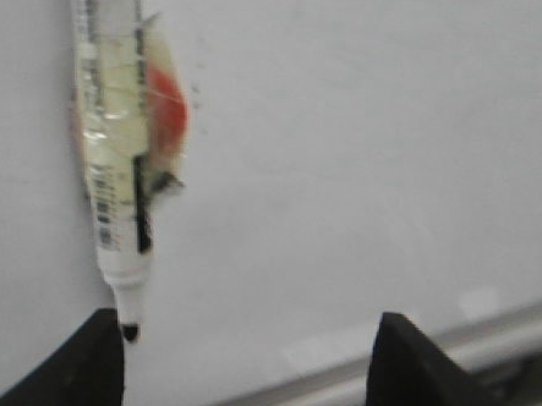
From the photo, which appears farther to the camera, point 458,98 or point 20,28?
point 458,98

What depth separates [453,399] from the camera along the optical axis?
0.086 m

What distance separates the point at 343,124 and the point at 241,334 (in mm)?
74

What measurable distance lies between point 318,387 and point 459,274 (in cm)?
6.1

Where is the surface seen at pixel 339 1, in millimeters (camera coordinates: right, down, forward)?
(19, -55, 163)

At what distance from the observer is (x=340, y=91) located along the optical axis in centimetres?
17.2

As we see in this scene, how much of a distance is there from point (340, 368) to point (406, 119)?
3.45 inches

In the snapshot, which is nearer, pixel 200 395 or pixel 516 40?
pixel 516 40

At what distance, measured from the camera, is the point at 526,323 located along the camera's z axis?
0.218 meters

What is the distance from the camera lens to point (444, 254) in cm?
20.0

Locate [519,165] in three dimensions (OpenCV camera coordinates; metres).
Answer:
(0.078, -0.012, 0.193)

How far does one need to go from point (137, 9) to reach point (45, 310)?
0.301 ft

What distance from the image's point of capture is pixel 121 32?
14.0cm

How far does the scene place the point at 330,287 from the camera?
0.196 meters

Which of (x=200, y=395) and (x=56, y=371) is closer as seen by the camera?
(x=56, y=371)

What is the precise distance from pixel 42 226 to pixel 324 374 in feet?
0.345

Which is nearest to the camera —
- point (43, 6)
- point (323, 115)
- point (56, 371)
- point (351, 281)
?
point (56, 371)

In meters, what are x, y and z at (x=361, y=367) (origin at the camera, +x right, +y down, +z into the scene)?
(0.031, 0.056, 0.210)

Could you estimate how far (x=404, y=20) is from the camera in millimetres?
169

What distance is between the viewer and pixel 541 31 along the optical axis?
17.8cm

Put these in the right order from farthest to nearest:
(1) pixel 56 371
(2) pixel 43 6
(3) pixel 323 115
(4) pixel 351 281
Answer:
(4) pixel 351 281, (3) pixel 323 115, (2) pixel 43 6, (1) pixel 56 371

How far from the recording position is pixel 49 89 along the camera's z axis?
0.155 meters
